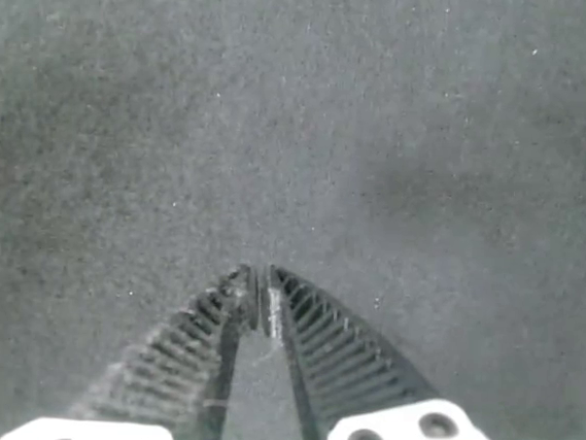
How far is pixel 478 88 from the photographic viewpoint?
0.170 metres

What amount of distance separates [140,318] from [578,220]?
17.7cm

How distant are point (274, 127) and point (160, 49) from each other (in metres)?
0.047

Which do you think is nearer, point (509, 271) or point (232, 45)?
point (232, 45)

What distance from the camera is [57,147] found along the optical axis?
16.5cm

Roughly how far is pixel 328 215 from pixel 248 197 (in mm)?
31

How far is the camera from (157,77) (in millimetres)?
162

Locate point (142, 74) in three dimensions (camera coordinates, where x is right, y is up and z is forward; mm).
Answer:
(-52, 50, 161)

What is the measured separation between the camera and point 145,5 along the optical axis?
156 mm

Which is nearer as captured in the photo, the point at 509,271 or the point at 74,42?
the point at 74,42

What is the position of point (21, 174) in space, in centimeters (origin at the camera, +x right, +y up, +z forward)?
(-9.6, 1.6, 16.7)

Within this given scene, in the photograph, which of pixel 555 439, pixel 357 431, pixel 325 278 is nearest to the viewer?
pixel 357 431

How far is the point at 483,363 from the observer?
19.9 centimetres

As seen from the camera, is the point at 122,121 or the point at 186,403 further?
the point at 122,121

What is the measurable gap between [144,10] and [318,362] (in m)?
0.129

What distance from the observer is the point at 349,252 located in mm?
182

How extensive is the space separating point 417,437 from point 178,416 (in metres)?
0.040

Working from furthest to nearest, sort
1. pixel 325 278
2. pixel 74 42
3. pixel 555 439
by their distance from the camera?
pixel 555 439 > pixel 325 278 > pixel 74 42

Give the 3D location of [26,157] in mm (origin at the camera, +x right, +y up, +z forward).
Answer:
(-94, 22, 165)

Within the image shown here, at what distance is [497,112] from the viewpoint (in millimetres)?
173

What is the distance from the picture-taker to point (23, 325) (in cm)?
18.0

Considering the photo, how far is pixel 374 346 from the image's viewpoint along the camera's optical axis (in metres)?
0.096
